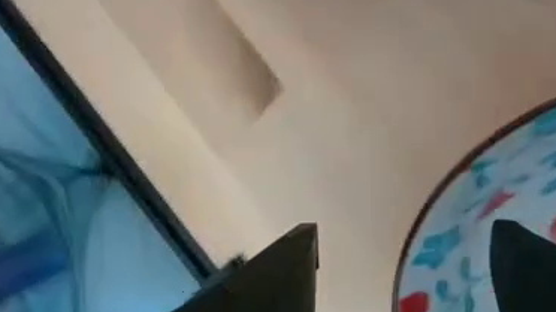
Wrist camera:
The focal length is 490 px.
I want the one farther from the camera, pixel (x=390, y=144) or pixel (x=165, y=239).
Pixel (x=165, y=239).

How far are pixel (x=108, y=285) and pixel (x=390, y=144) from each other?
About 585 mm.

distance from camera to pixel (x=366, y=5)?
About 138 mm.

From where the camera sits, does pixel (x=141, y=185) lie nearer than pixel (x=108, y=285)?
Yep.

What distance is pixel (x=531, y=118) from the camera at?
About 121 mm.

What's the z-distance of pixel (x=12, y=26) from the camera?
About 247 mm.

